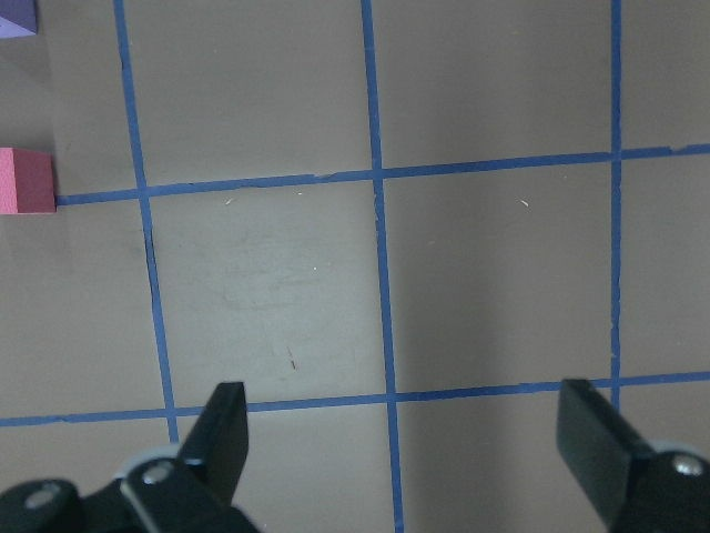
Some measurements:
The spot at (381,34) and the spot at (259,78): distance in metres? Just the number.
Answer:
0.127
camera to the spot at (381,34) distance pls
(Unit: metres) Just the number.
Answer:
0.507
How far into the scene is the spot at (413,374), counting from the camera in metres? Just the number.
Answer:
0.557
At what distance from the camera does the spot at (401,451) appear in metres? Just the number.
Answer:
0.570
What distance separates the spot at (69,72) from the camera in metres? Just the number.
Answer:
0.515
